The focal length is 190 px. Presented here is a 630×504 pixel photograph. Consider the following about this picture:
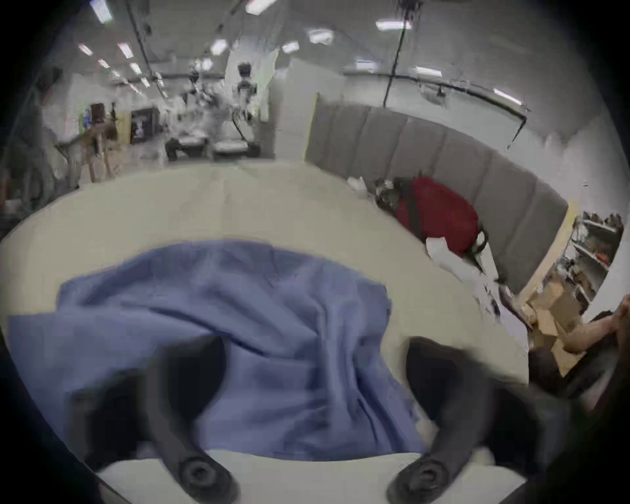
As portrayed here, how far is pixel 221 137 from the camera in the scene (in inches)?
107.23

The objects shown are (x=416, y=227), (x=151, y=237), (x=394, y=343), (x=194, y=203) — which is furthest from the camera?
(x=416, y=227)

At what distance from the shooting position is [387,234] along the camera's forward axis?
42.2cm

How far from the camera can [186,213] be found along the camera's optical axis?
299 millimetres

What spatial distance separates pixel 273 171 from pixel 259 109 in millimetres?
2898

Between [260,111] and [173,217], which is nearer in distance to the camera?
[173,217]

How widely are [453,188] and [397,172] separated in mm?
208

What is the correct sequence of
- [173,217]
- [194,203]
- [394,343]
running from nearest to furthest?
[394,343]
[173,217]
[194,203]

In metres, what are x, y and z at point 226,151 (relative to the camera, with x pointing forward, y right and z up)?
(2.106, -1.199, 1.362)

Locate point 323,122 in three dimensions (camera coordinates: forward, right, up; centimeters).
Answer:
(76.1, 3.5, 62.5)

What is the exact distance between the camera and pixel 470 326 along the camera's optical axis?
0.758 feet

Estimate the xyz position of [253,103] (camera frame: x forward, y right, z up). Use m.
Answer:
(2.103, -0.920, 2.211)

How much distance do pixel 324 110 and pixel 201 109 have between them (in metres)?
2.88

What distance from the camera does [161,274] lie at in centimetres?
16.1

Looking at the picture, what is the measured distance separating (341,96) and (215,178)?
3183 mm

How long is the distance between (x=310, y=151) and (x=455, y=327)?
94.6 cm

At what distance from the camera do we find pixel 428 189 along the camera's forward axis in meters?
0.44

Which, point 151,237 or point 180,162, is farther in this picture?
point 180,162

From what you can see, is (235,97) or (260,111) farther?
(260,111)

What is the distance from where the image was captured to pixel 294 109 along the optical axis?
226.8cm

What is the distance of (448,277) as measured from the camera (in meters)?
0.34

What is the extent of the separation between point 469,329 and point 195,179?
2.403 feet

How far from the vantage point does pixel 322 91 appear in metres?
2.23
